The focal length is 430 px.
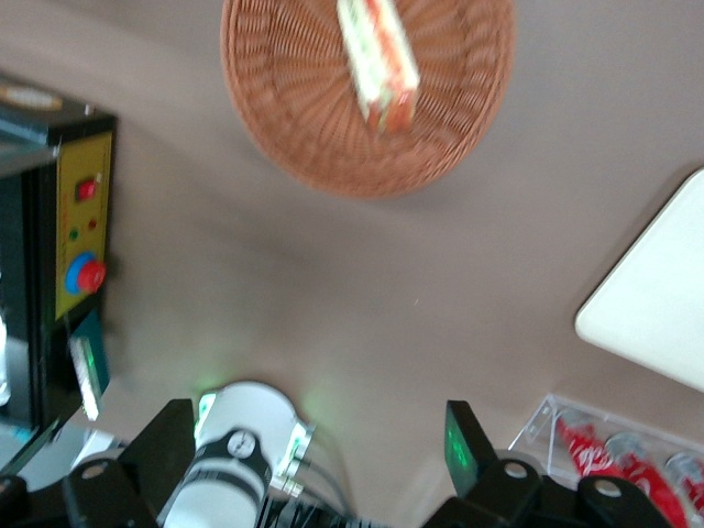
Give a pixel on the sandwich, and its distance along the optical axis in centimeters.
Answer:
(377, 61), 37.4 centimeters

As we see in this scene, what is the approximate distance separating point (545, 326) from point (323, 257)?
0.33 metres

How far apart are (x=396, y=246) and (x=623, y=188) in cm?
28.3

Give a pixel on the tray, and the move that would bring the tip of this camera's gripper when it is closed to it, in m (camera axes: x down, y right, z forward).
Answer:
(661,308), offset (0.000, 0.427, 0.410)

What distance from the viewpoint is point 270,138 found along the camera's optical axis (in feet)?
1.56

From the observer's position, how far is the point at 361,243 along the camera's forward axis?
57.7 centimetres

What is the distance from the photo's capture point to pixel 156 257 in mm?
618

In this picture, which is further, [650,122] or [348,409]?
[348,409]

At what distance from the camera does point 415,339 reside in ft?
2.09

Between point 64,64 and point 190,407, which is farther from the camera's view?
point 64,64

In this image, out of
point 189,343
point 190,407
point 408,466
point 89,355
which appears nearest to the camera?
point 190,407

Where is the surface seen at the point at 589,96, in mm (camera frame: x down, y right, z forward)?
(-193, 259, 470)

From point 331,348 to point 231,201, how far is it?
0.26m

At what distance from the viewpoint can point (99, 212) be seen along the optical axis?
56.1cm

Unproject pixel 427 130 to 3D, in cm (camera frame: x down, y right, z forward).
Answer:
(-15.9, 8.3, 48.7)

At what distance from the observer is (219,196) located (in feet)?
1.86

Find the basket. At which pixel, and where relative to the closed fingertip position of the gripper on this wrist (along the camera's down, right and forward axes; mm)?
(286, 99), offset (-248, -67, 326)

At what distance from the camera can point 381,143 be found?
501 millimetres

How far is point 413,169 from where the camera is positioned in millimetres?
485

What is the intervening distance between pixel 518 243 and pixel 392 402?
324 mm
